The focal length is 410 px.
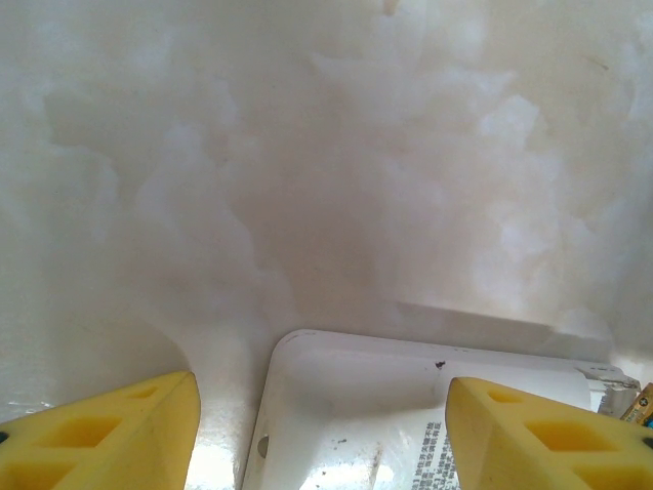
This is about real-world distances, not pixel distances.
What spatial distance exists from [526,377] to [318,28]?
105 millimetres

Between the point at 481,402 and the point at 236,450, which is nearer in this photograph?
the point at 481,402

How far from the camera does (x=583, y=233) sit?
0.133 metres

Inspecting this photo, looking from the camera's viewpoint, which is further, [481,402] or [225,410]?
[225,410]

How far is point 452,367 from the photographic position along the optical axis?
0.099 m

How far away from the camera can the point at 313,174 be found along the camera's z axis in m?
0.097

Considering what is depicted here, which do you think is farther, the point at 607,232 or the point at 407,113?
the point at 607,232

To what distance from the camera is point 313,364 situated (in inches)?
3.48

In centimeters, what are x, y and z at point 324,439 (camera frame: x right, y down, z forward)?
(0.0, 4.3, 8.8)

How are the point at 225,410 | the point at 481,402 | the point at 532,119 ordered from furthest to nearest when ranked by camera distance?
the point at 532,119, the point at 225,410, the point at 481,402

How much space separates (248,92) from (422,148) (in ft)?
0.154

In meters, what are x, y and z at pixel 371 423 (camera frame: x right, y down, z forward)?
(0.010, 0.041, 0.091)

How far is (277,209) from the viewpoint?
95 mm

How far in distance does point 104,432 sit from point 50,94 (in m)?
0.064

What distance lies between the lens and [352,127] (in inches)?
3.91

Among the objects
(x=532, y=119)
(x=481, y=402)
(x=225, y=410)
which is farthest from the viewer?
(x=532, y=119)

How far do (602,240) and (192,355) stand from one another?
135 mm

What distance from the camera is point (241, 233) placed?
0.305 feet

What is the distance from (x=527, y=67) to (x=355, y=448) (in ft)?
0.370

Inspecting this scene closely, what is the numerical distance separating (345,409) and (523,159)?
3.45 inches

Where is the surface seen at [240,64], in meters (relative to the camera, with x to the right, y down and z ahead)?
(-0.019, -0.040, 0.088)

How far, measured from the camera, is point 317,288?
10.2 centimetres

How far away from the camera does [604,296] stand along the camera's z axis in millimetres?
141
